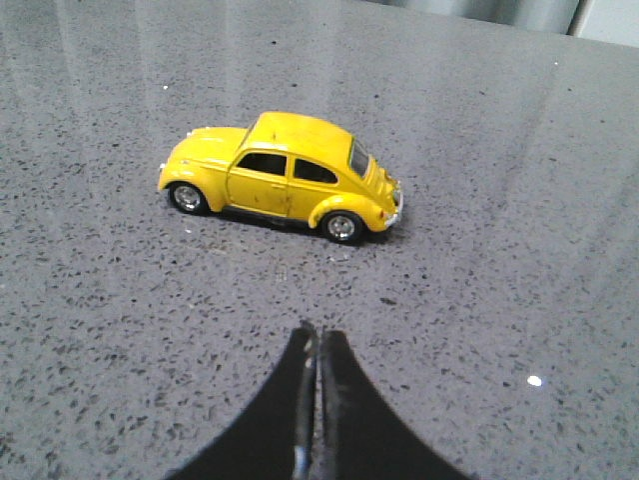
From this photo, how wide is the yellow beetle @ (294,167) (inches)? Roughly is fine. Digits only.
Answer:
2
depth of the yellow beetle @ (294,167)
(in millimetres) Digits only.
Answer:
201
